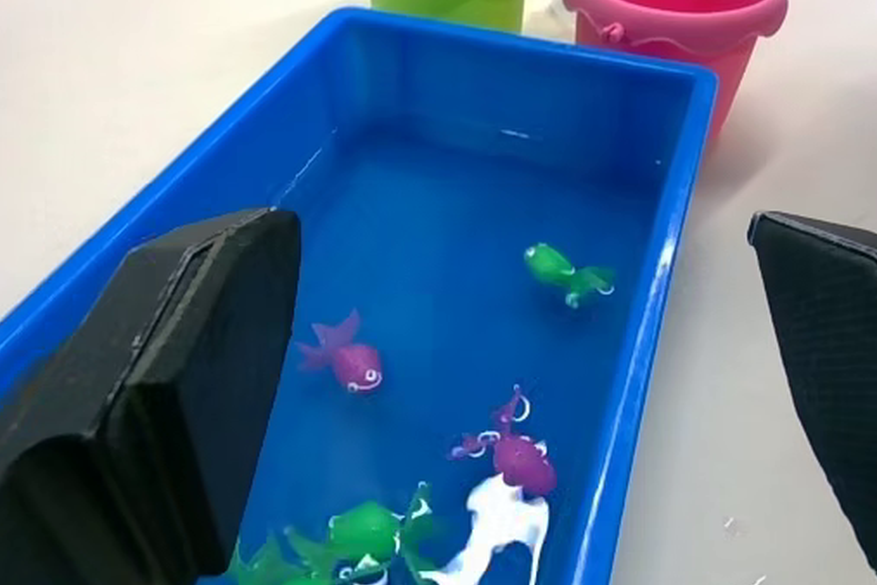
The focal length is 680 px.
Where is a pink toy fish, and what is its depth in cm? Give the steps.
Position in the image: (355, 362)
Endpoints: (306, 370), (371, 347)
Size in the image = √((371 − 306)² + (370 − 347)²) = 69 px
Actual size ≈ 2.9 cm
Distance = focal length × actual size ÷ size in the image = 680 × 2.9 ÷ 69 = 28.6 cm
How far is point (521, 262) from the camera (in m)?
0.31
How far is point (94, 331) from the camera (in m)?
0.06
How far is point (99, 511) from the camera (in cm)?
5.9
